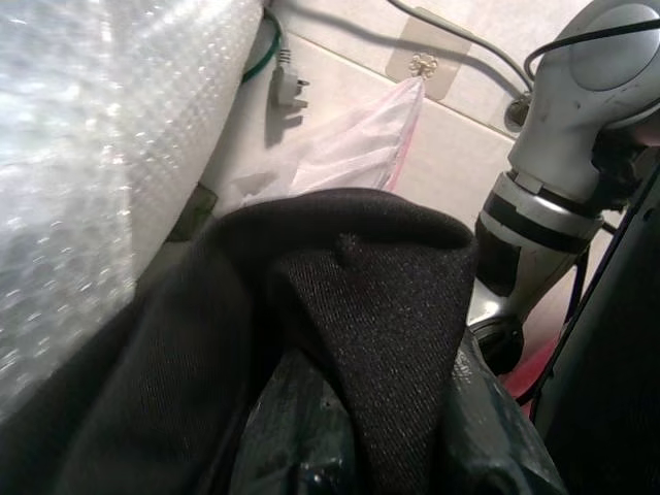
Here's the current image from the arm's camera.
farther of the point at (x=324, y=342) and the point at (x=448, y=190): The point at (x=448, y=190).
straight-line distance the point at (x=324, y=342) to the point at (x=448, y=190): 45.9 cm.
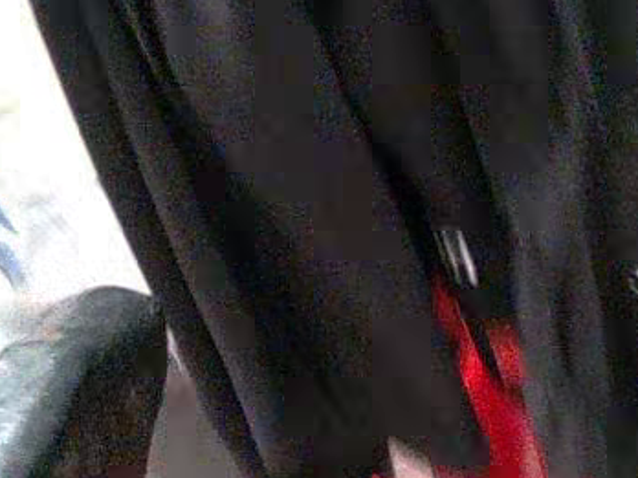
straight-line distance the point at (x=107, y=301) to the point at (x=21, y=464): 2.8 cm.
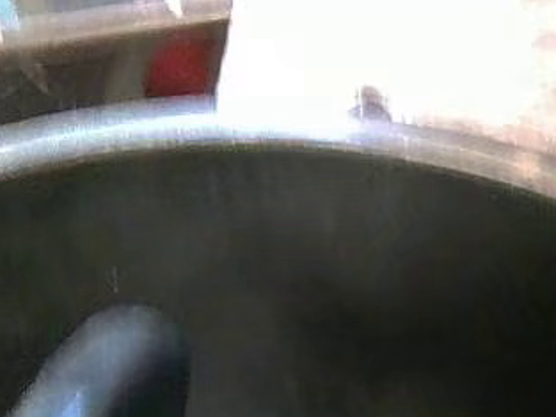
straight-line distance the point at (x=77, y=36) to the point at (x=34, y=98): 3.6 cm.
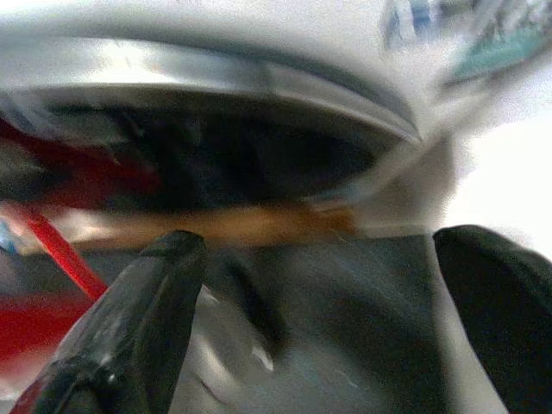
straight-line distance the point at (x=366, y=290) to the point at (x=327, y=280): 7.1 cm.
